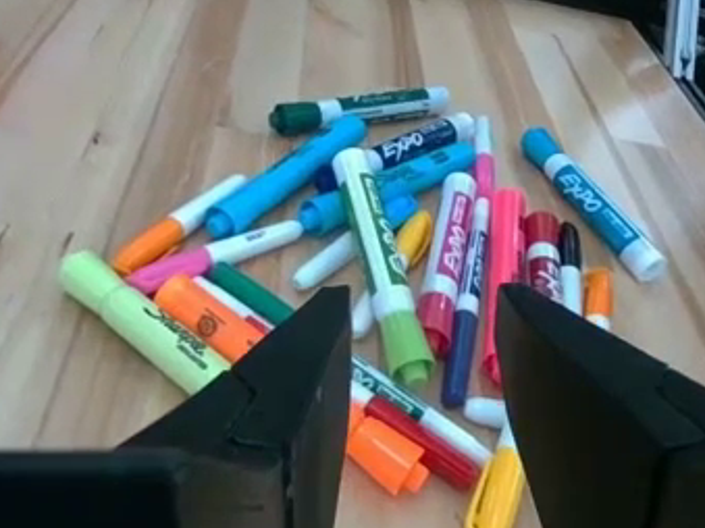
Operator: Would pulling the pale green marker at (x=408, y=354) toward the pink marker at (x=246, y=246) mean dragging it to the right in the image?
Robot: no
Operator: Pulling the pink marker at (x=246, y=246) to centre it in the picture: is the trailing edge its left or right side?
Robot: left
